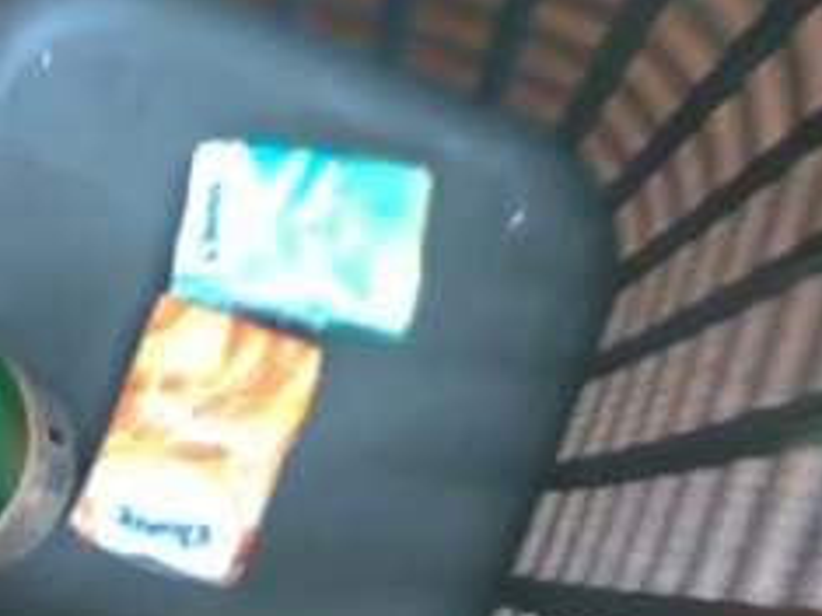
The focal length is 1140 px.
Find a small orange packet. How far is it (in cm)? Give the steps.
Location: (218, 390)
Edges: (150, 563), (246, 319)
Size in the image = √((246 - 150)² + (563 - 319)²) = 262 px
Actual size ≈ 7.9 cm
Depth = focal length · actual size / size in the image = 1140 · 7.9 / 262 = 34.4 cm
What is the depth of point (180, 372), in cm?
34.5
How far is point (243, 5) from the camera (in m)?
0.382
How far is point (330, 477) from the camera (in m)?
0.362
